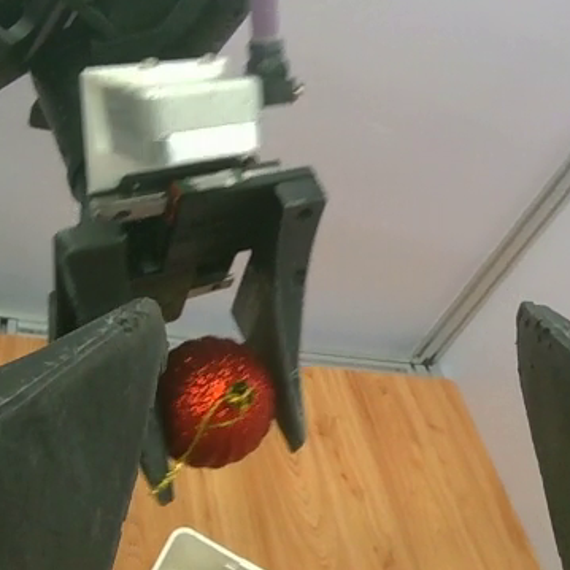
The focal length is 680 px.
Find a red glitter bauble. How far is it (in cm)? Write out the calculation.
Position in the image: (218, 394)
Edges: (215, 337), (215, 467)
Apparent size = 467 - 337 = 130 px
True size ~ 5.4 cm
Distance = focal length * true size / apparent size = 680 * 5.4 / 130 = 28.2 cm
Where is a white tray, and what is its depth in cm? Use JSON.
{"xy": [194, 561], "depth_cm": 63.9}
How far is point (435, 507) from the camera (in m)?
0.89
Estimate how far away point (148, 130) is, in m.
0.21
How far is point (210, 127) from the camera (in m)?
0.21
